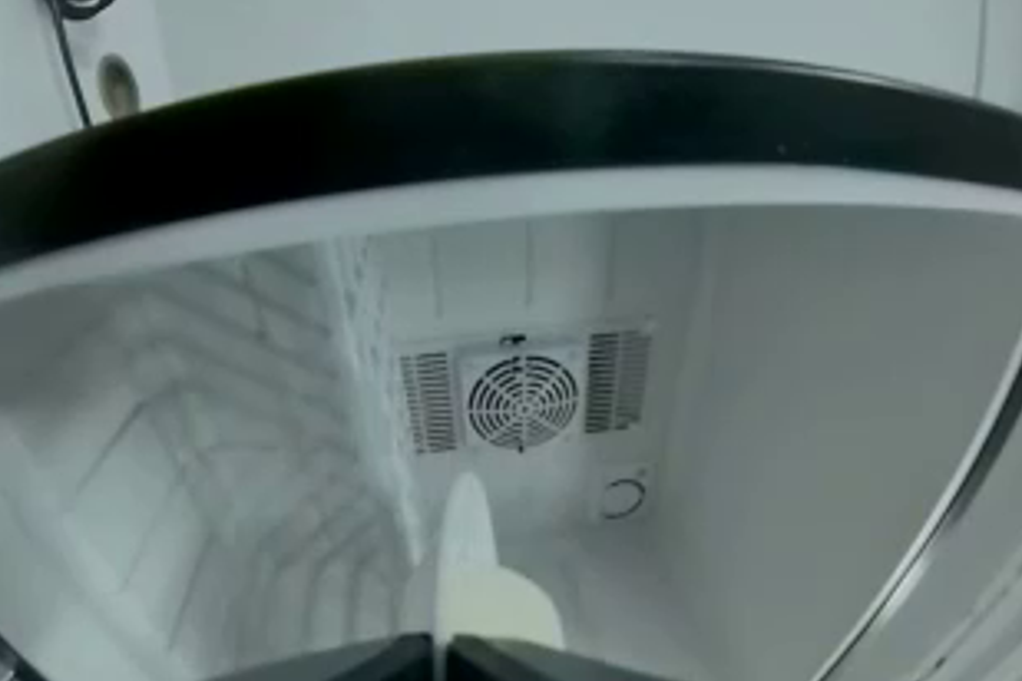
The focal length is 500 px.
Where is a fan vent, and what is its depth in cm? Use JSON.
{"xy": [524, 401], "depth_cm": 35.0}
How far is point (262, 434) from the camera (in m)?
0.362
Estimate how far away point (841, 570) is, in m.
0.212
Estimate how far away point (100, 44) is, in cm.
31.1
